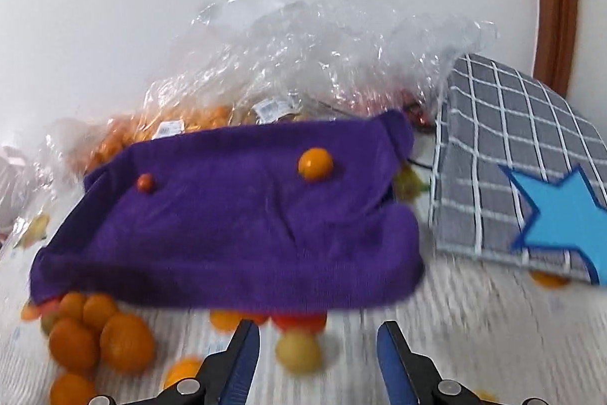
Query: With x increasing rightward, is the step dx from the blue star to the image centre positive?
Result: no
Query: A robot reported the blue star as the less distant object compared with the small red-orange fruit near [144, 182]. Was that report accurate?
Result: yes
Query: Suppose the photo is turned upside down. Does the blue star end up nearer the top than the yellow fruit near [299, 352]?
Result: no
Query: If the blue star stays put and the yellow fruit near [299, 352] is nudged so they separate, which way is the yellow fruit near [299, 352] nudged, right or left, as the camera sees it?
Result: left
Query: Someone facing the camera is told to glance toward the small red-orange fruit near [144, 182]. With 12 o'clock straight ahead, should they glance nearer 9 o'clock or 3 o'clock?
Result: 3 o'clock
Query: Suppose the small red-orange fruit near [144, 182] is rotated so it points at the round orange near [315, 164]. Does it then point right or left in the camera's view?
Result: right
